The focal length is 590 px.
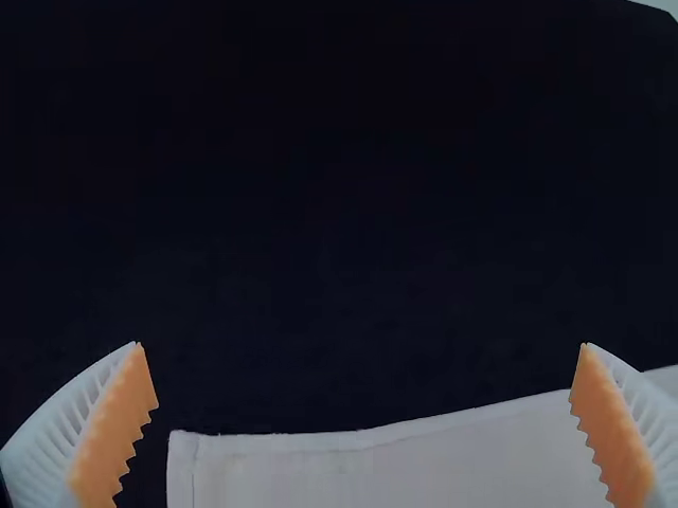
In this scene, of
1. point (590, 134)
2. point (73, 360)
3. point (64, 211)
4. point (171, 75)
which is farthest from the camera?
point (590, 134)

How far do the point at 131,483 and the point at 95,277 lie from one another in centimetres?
11.5

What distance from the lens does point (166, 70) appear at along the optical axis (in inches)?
15.04

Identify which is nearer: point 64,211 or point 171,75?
point 64,211

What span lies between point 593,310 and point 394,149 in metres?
0.164

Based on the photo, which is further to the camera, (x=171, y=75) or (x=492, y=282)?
(x=171, y=75)

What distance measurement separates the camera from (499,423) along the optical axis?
283mm

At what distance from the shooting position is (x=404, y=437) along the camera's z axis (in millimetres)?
270

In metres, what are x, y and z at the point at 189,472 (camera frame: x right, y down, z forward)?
(-0.082, 0.095, 0.239)

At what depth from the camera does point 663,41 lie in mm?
580

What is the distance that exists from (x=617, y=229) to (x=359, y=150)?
18.7 cm

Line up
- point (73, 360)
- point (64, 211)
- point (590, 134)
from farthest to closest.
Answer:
1. point (590, 134)
2. point (64, 211)
3. point (73, 360)

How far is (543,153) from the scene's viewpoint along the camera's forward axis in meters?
0.404

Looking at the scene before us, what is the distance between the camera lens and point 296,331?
11.47 inches

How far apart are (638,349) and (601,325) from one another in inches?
1.22

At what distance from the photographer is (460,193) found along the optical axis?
0.365 meters

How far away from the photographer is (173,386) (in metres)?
0.262

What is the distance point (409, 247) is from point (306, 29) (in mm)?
220

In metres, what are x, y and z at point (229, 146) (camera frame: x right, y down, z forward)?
(-0.088, -0.074, 0.351)

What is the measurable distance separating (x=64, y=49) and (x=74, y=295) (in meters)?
0.238

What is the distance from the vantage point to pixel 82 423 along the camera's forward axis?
0.310ft

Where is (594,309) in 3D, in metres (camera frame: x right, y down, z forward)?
(0.138, 0.028, 0.335)
